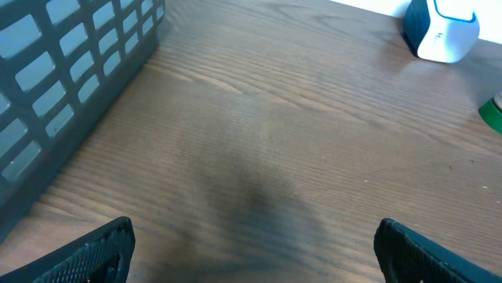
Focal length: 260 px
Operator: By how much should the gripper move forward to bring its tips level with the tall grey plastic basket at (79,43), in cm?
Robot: approx. 11.3 cm
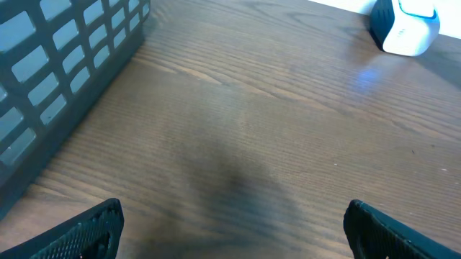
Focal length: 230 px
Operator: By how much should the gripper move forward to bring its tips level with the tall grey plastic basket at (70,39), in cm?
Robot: approx. 11.3 cm
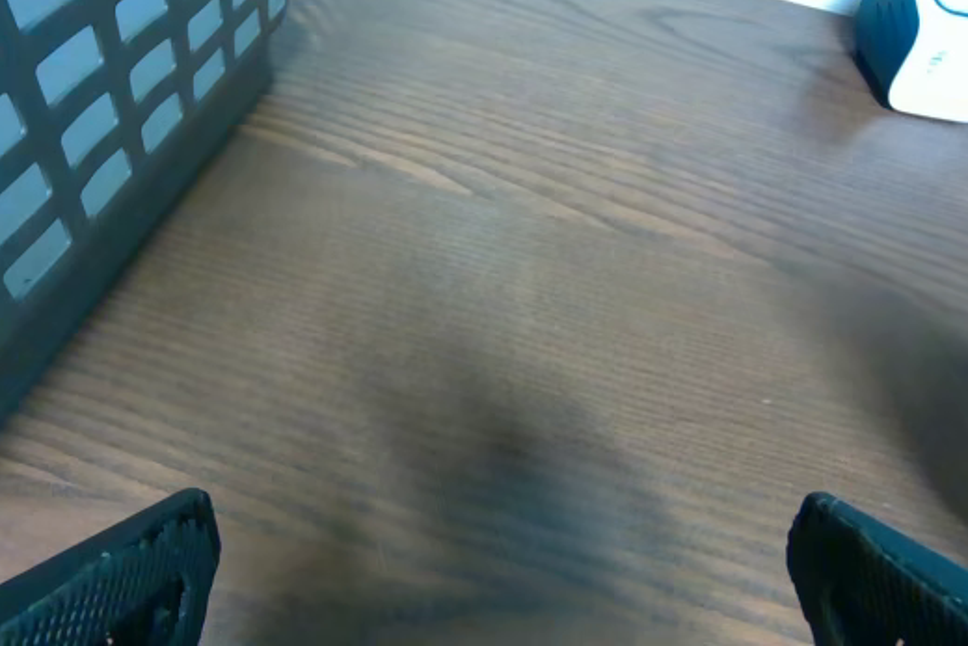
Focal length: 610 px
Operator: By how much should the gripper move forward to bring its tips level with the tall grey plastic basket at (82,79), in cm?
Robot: approx. 11.3 cm
